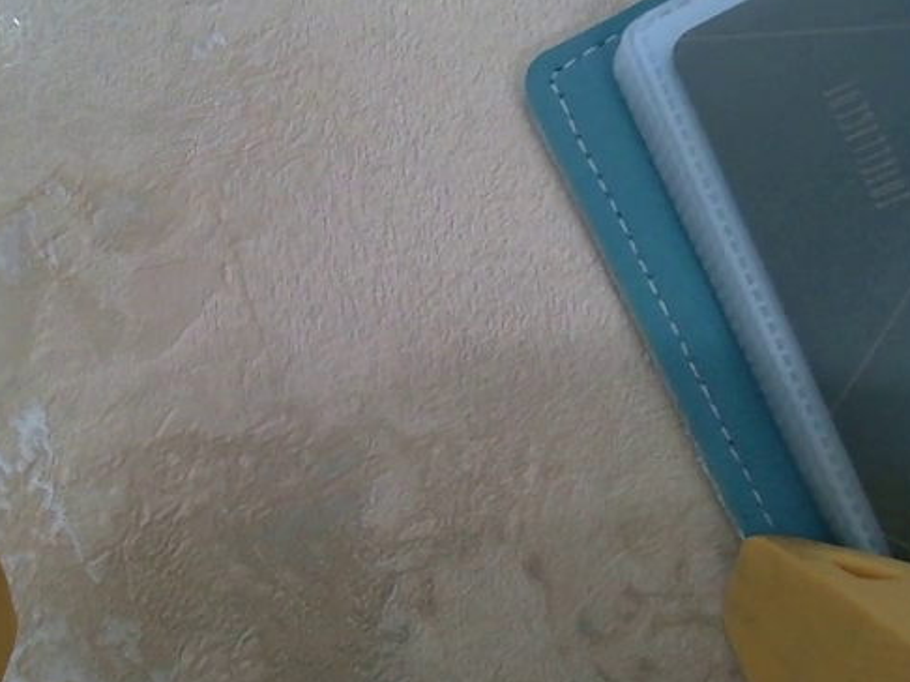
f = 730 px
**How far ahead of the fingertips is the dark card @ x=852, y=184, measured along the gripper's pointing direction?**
I'd say 13 mm.

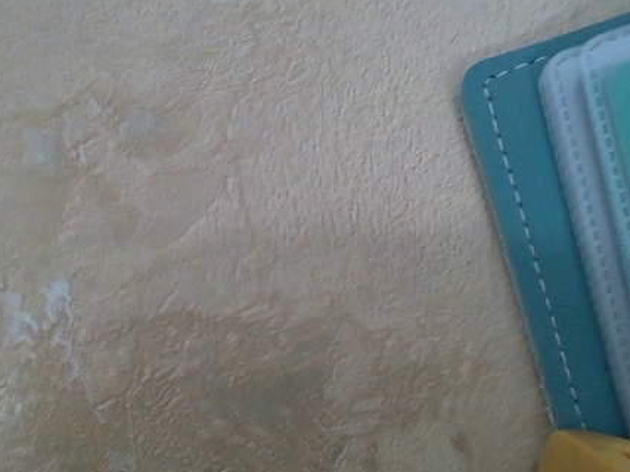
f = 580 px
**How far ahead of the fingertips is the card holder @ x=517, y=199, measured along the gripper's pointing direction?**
I'd say 16 mm.

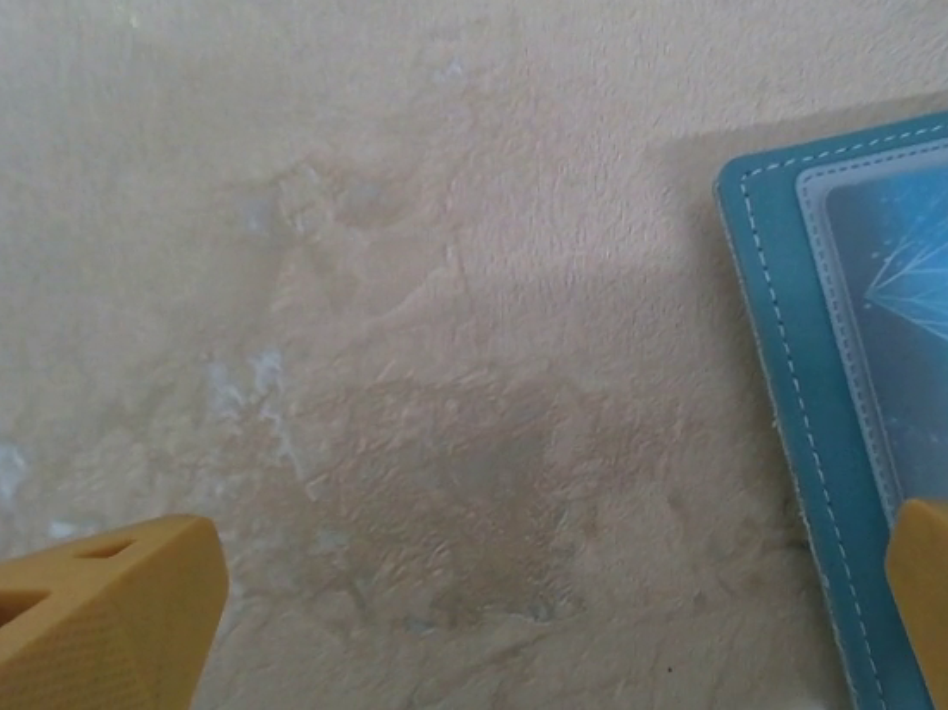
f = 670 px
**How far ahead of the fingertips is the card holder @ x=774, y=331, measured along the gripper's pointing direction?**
I'd say 27 mm.

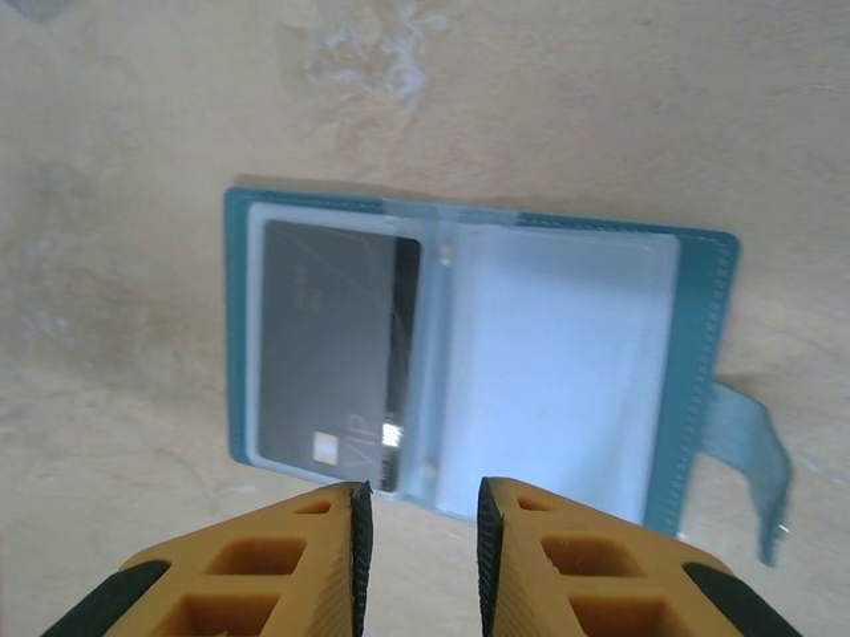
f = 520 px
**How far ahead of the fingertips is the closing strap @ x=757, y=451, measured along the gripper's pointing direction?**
I'd say 48 mm.

